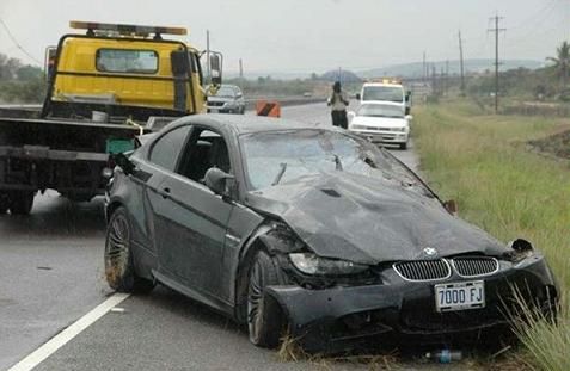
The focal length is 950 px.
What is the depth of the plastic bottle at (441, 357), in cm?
578.1
